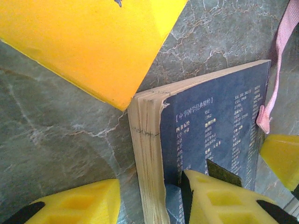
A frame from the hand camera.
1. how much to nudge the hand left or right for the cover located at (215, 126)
Right by 3.7 cm
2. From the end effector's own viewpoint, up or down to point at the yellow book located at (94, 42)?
Up
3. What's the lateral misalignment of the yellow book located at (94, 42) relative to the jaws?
Left by 1.7 cm
